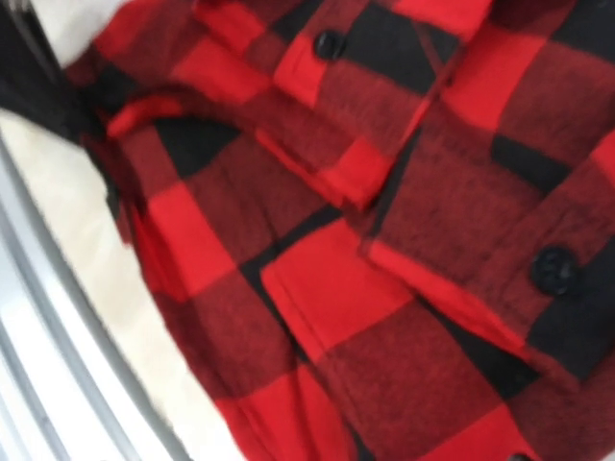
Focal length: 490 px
- What's the camera's distance to the checked cloth at pixel <384, 240>? (in centimeters) Tell me briefly.
- The checked cloth at pixel <384, 240> lies at roughly 12.5 cm from the camera.
- What's the camera's distance to the surface at <285, 324>? (in centimeters) Tell me briefly.
- The surface at <285, 324> lies at roughly 15.0 cm from the camera.
- What's the camera's distance to the surface at <203, 139>? (in centimeters) Tell me briefly.
- The surface at <203, 139> lies at roughly 17.7 cm from the camera.
- What's the camera's distance to the surface at <503, 425>? (in centimeters) Tell me briefly.
- The surface at <503, 425> lies at roughly 12.0 cm from the camera.
- What's the camera's distance to the surface at <210, 315>? (in centimeters) Tell me briefly.
- The surface at <210, 315> lies at roughly 15.8 cm from the camera.
- What's the camera's distance to the surface at <574, 256>? (in centimeters) Tell me briefly.
- The surface at <574, 256> lies at roughly 10.9 cm from the camera.
